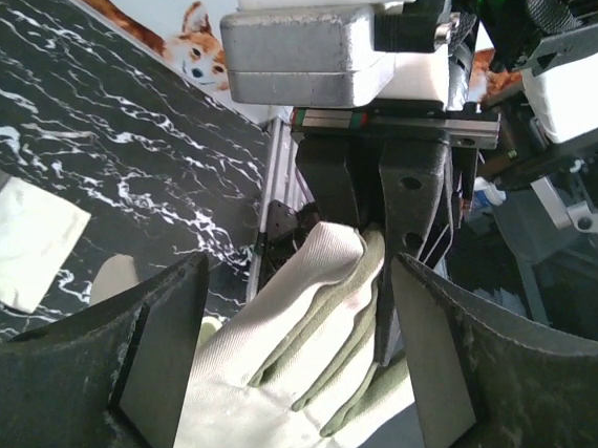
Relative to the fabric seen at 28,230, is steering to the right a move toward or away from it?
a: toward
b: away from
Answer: b
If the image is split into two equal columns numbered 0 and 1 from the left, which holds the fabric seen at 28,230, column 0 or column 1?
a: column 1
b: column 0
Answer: b
